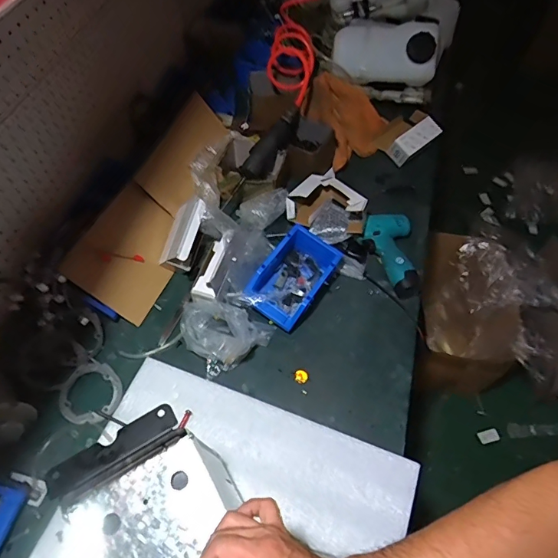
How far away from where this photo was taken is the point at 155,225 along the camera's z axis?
898 mm

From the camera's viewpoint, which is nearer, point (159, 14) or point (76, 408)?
point (76, 408)

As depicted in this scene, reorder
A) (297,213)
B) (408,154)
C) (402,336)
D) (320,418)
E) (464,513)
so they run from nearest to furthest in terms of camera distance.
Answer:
1. (464,513)
2. (320,418)
3. (402,336)
4. (297,213)
5. (408,154)

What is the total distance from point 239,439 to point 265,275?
0.307 m

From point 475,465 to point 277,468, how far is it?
99.2cm

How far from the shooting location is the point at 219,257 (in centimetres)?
80.7

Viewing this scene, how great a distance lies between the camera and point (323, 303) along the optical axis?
0.880 metres

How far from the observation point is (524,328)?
1252 mm

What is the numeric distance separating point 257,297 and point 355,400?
0.832ft

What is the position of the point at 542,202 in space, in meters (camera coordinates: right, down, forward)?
(1.143, -0.331, 1.898)

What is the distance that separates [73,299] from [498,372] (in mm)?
1156

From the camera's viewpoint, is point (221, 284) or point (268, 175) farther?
point (268, 175)

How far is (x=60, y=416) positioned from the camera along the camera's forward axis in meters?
0.759

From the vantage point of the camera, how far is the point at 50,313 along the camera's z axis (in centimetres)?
80.8

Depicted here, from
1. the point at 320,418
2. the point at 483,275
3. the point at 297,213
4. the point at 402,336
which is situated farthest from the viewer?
the point at 483,275

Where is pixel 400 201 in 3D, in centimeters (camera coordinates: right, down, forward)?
(28.5, -18.1, 102.7)

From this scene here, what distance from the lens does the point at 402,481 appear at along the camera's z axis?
0.691 meters

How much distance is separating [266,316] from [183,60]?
77.6 cm

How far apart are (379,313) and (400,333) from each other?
0.058 meters

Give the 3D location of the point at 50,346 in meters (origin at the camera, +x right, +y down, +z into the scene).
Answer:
(-0.412, 0.121, 0.786)

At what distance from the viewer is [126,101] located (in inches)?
40.36

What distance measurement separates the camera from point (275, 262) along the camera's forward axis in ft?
2.970

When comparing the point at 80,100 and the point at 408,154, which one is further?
the point at 408,154
